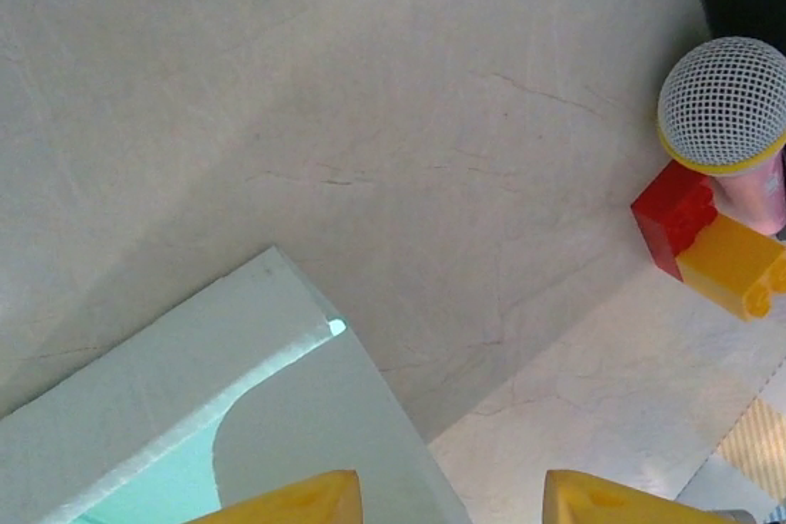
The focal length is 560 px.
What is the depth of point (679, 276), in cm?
29.9
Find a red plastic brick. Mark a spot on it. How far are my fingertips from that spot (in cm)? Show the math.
Where the fingertips would meet: at (452, 498), depth ~ 9.3 cm
Red plastic brick: at (672, 210), depth ~ 25.6 cm
Forward = object depth - fingertip depth = 25.6 - 9.3 = 16.3 cm
Right of the fingertips ~ 10.3 cm
Down from the fingertips ~ -7.0 cm
Total distance = sqrt(forward**2 + right**2 + down**2) = sqrt(16.3**2 + 10.3**2 + (-7.0)**2) = 20.5 cm
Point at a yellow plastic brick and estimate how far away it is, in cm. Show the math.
Pixel: (735, 266)
Edge pixels: (695, 240), (780, 293)
Apparent size = sqrt((780 - 695)**2 + (293 - 240)**2) = 100 px
Physical size ~ 4.6 cm
Depth = focal length * physical size / apparent size = 560 * 4.6 / 100 = 25.8 cm
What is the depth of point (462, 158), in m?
0.192
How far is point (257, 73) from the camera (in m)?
0.139
